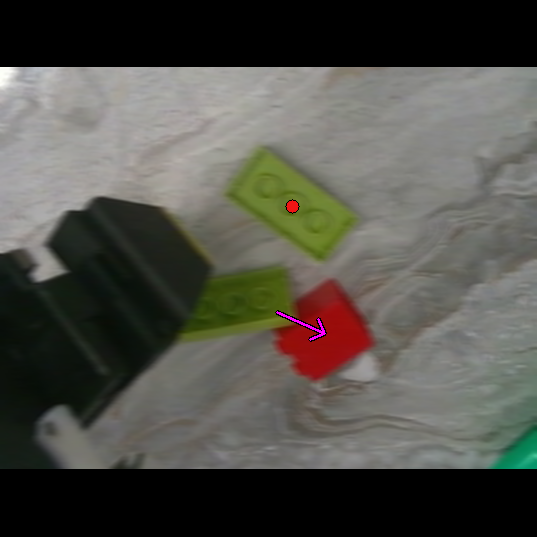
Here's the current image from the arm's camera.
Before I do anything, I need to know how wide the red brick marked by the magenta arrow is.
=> 4.2 cm
